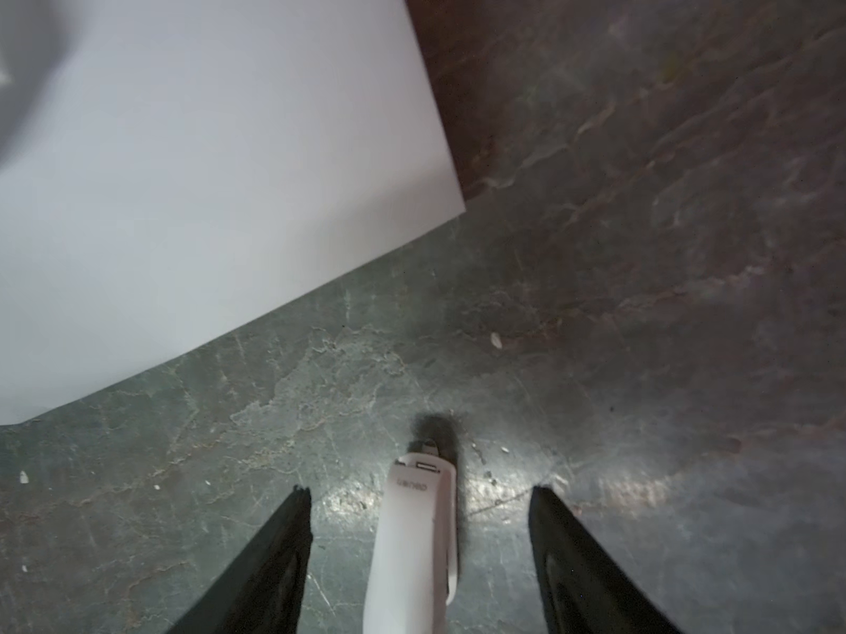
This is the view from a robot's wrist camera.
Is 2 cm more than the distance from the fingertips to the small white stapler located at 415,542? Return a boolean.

False

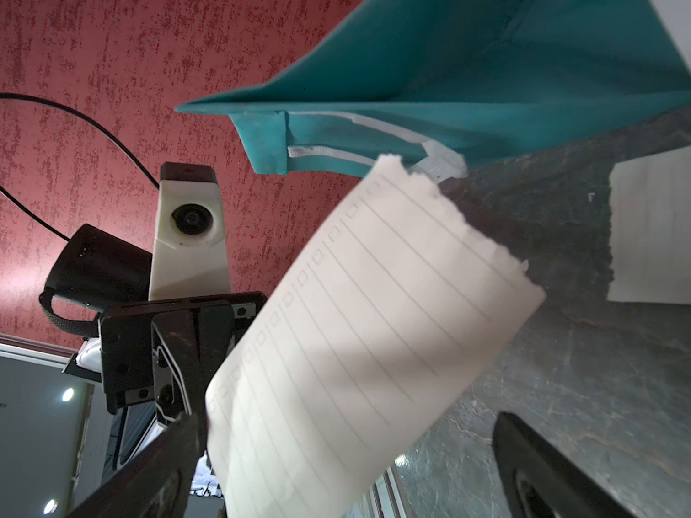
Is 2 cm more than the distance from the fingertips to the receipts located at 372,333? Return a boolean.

False

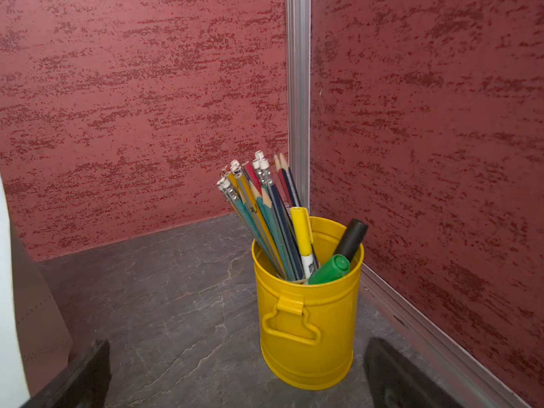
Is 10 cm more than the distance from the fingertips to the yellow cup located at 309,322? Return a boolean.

False

